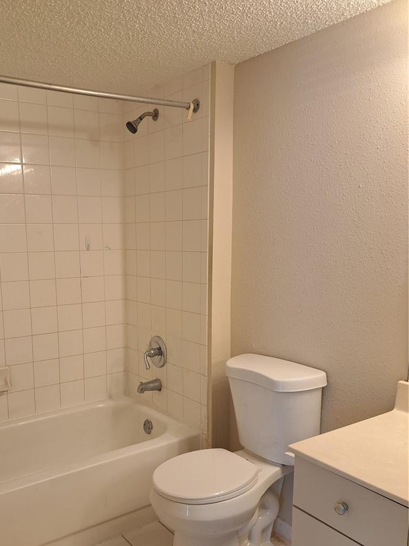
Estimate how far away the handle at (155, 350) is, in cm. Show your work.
Opposite edges: (156, 335), (156, 367)
Real span ≈ 18.0 cm
Span in the image = 367 - 335 = 32 px
Focal length ≈ 480 px
Distance from the camera = focal length × real span / span in the image = 480 × 18.0 / 32 = 270.0 cm
